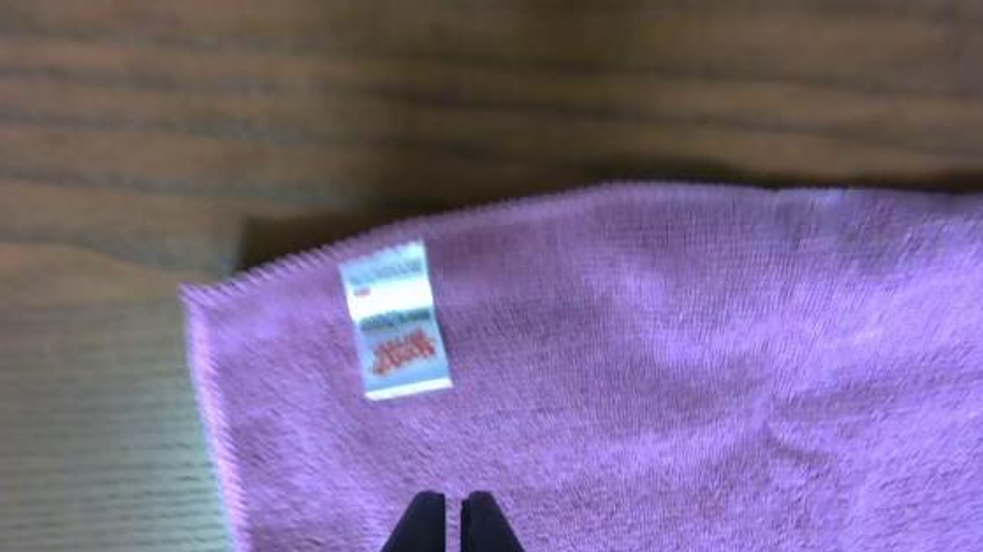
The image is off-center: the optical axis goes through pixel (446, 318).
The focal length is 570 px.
Compute the position of the label relative to the camera in inches. Axis convention: x forward, y left, z up.
=> (5.7, 0.5, -0.4)
